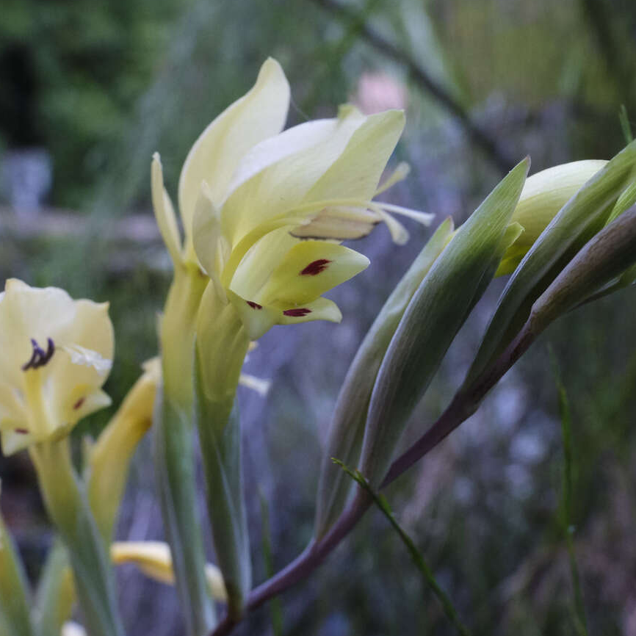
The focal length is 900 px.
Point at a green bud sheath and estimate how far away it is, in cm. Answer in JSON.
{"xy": [363, 387], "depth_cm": 12.2}
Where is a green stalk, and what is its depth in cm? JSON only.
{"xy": [181, 453], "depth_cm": 14.2}
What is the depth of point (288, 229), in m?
0.117
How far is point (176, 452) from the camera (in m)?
0.141
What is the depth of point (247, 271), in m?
0.121
